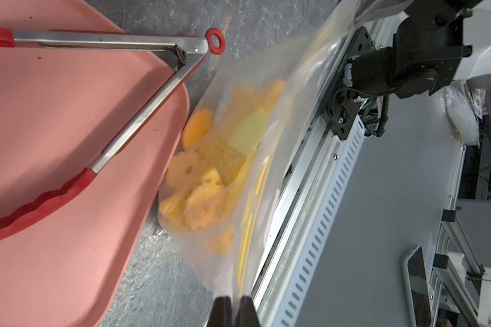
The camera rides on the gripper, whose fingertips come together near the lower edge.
Question: Estimate the distance from the camera to the pink tray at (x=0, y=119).
[a] 34.1 inches
[b] 73.9 inches
[c] 7.3 inches
[d] 15.8 inches
Answer: c

Question: The pink tray, left of the hand or right of it?
[a] left
[b] right
Answer: a

Question: The pink tray relative to the end effector axis, up/down, as seen from the wrist camera?
[a] down by 1.0 inches
[b] up by 1.0 inches
Answer: b

